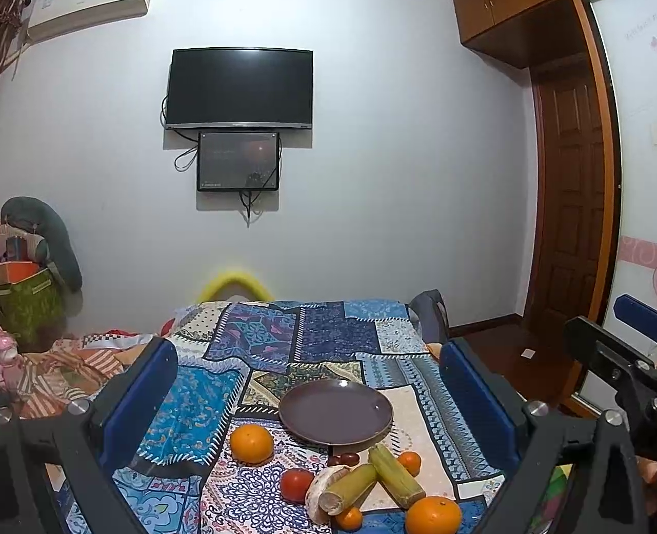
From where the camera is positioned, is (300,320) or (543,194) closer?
(300,320)

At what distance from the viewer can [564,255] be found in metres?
1.724

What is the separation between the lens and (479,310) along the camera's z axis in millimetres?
2100

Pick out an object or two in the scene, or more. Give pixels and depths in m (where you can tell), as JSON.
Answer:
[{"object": "air conditioner", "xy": [91, 4]}, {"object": "small orange", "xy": [410, 463], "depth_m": 0.368}, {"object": "black TV", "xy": [240, 89], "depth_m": 1.302}, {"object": "patchwork cloth", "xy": [216, 391], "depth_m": 0.529}, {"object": "red tomato", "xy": [297, 485], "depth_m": 0.316}, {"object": "dark purple plate", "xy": [337, 412], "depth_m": 0.511}]

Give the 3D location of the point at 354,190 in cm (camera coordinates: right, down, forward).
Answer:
(14.1, -40.6, 163.5)

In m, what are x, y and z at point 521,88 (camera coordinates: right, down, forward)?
(1.544, -1.353, 1.827)

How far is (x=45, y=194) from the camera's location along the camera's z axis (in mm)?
1152

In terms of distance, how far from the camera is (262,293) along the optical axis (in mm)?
1603

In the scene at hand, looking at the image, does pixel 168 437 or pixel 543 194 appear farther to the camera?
pixel 543 194

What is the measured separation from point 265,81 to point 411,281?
54.48 inches

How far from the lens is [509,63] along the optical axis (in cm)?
174.0

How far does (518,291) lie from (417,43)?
1.948m

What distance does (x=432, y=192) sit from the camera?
176.7 centimetres

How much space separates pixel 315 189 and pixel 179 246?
0.753m

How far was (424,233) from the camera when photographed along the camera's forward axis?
5.944 feet

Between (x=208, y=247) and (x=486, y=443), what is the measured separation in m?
1.567

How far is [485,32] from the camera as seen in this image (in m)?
1.378

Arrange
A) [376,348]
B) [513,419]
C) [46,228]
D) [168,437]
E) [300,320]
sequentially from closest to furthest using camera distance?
[513,419] → [168,437] → [376,348] → [300,320] → [46,228]
